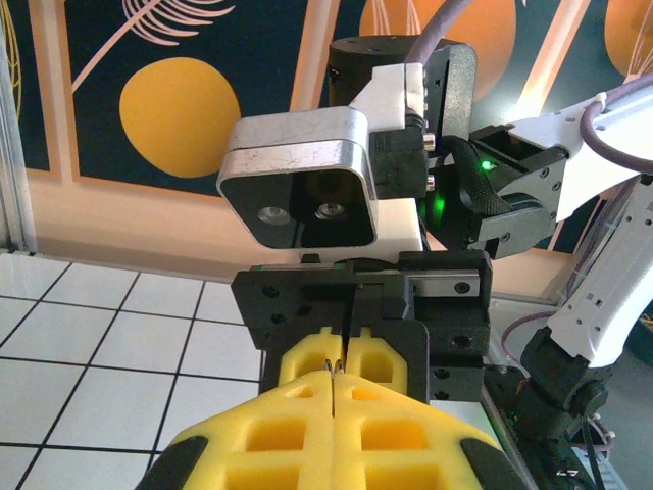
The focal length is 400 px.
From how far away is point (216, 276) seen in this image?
74.2cm

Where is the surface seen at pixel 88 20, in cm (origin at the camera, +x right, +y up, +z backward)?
(-31.3, 30.0, -53.0)

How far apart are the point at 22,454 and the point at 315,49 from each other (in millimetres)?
579

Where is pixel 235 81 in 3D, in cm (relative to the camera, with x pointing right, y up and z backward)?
(-13.0, 24.2, -58.5)

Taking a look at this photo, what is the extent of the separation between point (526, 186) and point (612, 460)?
19.23 inches

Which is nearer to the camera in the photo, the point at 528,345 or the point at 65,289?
the point at 528,345

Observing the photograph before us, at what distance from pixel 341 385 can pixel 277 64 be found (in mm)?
579

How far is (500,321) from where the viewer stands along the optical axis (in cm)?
73.9

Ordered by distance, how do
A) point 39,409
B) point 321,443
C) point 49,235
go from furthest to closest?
point 49,235, point 39,409, point 321,443

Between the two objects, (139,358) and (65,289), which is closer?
(139,358)

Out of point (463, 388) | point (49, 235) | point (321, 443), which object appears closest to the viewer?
point (321, 443)

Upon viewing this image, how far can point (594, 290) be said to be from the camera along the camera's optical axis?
16.54 inches

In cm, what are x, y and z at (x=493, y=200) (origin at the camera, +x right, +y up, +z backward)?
(9.0, 2.5, -21.4)

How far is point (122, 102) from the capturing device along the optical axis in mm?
585

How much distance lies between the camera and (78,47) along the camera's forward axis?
544 mm

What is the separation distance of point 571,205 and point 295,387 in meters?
0.254

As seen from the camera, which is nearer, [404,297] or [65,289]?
[404,297]

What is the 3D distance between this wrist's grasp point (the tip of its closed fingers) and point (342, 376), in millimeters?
9

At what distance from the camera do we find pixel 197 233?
699mm

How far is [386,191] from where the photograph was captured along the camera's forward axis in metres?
0.136

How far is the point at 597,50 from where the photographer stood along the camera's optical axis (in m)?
0.605

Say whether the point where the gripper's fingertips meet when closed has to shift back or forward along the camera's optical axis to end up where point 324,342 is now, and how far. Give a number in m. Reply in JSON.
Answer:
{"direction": "forward", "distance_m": 0.037}

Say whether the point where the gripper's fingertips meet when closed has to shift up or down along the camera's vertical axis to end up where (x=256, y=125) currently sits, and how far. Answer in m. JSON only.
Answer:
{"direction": "up", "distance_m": 0.070}

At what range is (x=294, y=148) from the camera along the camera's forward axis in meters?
0.110

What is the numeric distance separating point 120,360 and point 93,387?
0.044m

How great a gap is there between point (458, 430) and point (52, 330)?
1.855 feet

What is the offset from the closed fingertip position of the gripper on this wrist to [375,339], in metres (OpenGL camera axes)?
(0.015, 0.005, -0.035)
